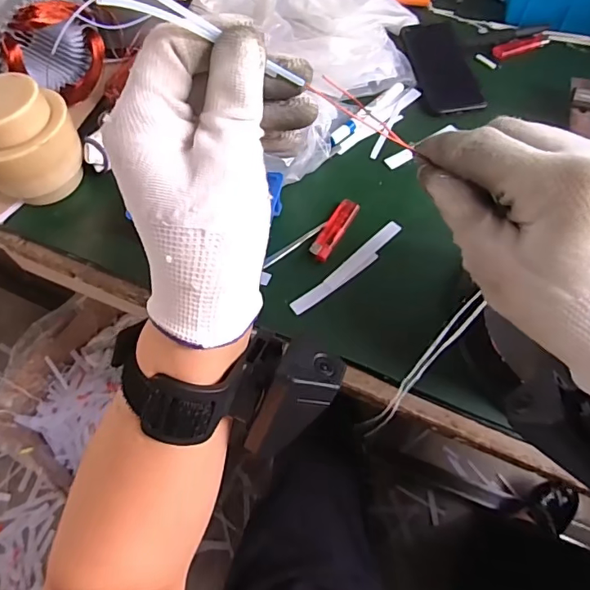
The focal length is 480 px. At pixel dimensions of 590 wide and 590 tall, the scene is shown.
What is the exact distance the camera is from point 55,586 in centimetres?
26.5

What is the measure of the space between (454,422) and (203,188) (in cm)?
36.6

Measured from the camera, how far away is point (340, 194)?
60.5 cm

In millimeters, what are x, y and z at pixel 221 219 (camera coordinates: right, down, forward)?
(-27, -29, 171)

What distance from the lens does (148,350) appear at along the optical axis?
208mm

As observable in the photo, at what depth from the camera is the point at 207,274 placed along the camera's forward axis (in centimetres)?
17.7

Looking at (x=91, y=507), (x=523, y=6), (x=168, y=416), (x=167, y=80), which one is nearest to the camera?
(x=167, y=80)

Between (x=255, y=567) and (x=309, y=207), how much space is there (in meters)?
0.428

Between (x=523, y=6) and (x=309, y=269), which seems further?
(x=523, y=6)

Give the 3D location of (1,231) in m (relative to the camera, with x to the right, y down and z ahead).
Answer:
(-0.349, -0.077, 0.542)

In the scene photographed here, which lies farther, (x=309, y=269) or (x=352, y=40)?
(x=352, y=40)

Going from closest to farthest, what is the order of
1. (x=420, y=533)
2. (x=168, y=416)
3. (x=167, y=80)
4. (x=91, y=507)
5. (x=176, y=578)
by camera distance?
(x=167, y=80)
(x=168, y=416)
(x=91, y=507)
(x=176, y=578)
(x=420, y=533)

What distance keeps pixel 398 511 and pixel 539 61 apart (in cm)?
96.2

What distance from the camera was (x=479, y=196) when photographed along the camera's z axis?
200 mm

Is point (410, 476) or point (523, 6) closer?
point (523, 6)

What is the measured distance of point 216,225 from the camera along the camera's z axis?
0.171m

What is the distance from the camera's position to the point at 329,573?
23.41 inches

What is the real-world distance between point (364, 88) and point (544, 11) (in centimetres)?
31.6

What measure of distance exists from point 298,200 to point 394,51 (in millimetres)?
253

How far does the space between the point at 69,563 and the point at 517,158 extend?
284 mm

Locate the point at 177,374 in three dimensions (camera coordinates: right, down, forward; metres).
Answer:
(-0.049, 0.031, 0.202)

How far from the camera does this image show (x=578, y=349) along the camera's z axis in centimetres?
19.5

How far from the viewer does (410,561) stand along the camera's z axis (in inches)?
44.80
